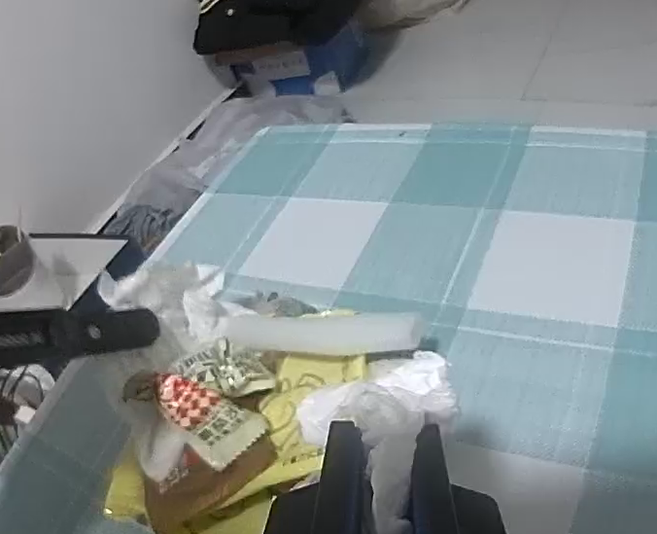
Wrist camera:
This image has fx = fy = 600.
distance from the point at (21,280) to the point at (459,202)? (Unit: mm) Roughly is fine. Answer in a sentence. They're about 778 millimeters apart.
is the point at (459,202) behind the point at (83,39) depth-wise
Return a boolean. false
If I drew a straight line from the point at (83,39) to the point at (363,15), how long would it be? (Unit: mm) Roughly is fine. Tell me briefly. Estimated: 751 millimeters.
Tell me which of the point at (363,15) and the point at (338,506) is more distant from the lens. Tell me briefly. the point at (363,15)
Depth of the point at (21,280) from the viewer? (Unit: mm) Roughly is fine. Tell me briefly. Close to 866 millimeters.
